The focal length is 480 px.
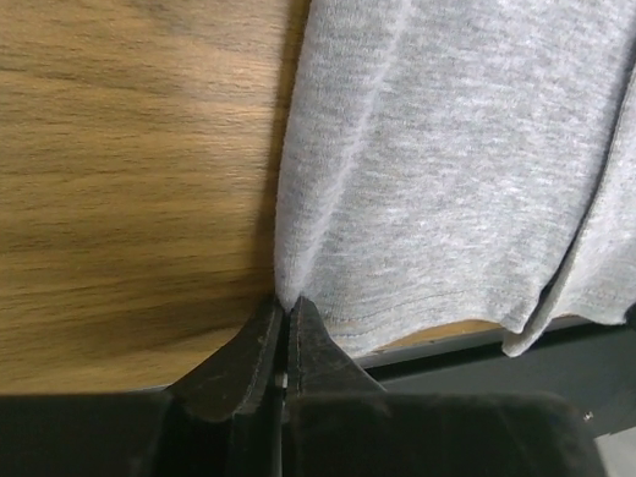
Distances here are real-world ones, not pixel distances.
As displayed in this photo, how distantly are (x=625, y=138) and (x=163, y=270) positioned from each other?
15.2 centimetres

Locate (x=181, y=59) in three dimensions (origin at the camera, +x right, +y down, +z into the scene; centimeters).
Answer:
(-2.9, -3.8, 10.2)

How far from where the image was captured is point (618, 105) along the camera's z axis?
15.3 centimetres

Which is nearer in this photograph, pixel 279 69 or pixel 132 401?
pixel 132 401

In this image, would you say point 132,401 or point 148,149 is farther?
point 148,149

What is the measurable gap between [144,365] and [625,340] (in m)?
0.275

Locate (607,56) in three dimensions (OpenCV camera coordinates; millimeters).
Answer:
(83, -52, 140)

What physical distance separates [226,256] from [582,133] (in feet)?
0.384

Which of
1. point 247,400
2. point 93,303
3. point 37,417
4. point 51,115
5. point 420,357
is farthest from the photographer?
point 420,357

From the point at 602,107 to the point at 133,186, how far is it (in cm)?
14.0

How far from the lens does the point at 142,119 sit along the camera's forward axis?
10.6 centimetres

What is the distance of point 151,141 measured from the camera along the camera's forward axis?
4.28 inches

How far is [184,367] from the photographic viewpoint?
0.153 meters

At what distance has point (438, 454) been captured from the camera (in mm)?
31

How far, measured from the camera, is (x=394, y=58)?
11.3 centimetres

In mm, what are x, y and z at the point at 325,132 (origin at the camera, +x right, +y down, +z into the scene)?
(2, -25, 115)

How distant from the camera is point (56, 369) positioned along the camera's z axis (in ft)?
0.438

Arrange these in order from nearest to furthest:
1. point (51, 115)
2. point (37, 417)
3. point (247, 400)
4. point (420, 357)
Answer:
1. point (37, 417)
2. point (247, 400)
3. point (51, 115)
4. point (420, 357)

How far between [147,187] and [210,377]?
5.3cm

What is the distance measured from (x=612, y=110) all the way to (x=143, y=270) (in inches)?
5.91

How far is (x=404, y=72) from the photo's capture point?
0.381ft

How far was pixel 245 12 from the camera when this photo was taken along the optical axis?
0.334ft
